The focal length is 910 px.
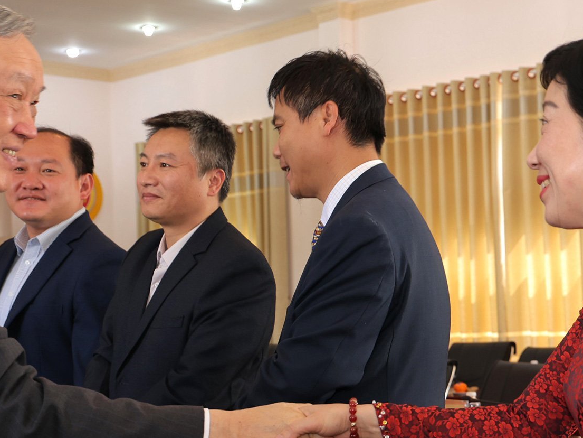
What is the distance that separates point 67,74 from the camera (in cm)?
905

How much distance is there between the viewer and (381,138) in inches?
86.4

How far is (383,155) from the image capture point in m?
7.03

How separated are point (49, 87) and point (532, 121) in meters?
4.90

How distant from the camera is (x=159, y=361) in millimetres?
2400

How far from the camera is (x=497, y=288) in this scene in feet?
20.9

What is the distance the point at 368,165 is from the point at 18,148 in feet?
2.60

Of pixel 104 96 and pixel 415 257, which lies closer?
pixel 415 257

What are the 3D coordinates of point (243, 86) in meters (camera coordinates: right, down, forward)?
(-0.43, -1.18, 8.18)

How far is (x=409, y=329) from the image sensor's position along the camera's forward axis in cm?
185

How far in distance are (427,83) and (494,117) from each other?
27.4 inches

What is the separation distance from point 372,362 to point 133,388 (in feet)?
2.73

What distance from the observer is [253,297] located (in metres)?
2.42

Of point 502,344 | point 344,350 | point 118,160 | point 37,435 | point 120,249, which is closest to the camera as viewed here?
point 37,435

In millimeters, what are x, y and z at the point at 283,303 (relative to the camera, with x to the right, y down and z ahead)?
(-67, 715, 7704)

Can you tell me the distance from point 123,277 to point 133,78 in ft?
22.2

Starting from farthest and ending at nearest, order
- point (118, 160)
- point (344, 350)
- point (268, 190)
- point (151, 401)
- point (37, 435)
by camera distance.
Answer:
point (118, 160)
point (268, 190)
point (151, 401)
point (344, 350)
point (37, 435)

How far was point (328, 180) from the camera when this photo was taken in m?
2.12

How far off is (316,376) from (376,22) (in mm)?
5810

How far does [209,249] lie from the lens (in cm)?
251

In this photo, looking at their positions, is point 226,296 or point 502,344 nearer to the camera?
point 226,296

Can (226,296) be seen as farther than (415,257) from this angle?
Yes

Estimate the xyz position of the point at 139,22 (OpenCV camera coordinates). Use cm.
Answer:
(-131, -169, 794)
